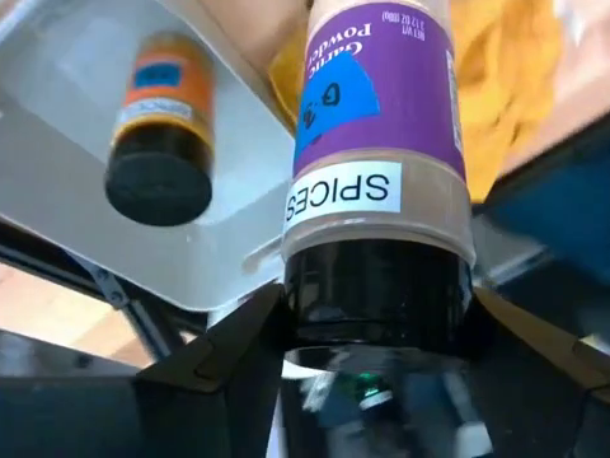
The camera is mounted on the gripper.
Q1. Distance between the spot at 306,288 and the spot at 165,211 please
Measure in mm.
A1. about 124 mm

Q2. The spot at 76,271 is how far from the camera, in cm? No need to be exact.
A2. about 33 cm

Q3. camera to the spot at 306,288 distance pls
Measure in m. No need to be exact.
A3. about 0.09 m

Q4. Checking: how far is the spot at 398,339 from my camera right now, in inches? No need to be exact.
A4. about 3 in

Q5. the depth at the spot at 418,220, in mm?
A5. about 84 mm

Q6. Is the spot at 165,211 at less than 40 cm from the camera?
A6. yep

